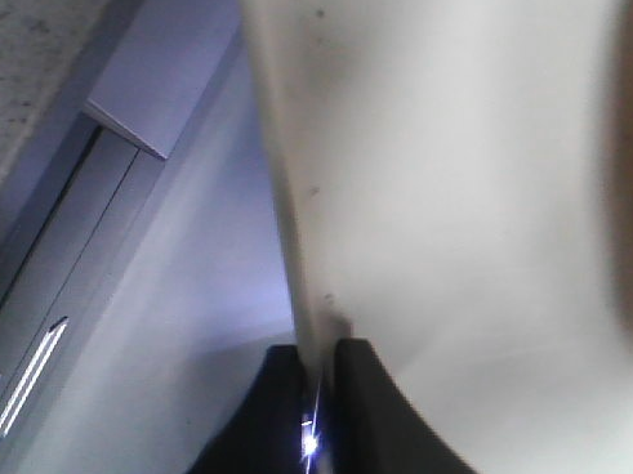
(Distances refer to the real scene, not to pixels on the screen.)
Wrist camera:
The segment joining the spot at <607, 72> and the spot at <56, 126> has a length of 17 centimeters.
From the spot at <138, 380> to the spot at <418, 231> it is 100 centimeters.
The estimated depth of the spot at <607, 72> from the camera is 13 centimeters.
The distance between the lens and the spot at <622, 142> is 13 centimeters.
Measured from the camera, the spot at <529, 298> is 13 centimeters away.
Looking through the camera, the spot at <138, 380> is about 104 centimeters away.
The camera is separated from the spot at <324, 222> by 12 centimeters.
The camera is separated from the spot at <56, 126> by 21 centimeters.
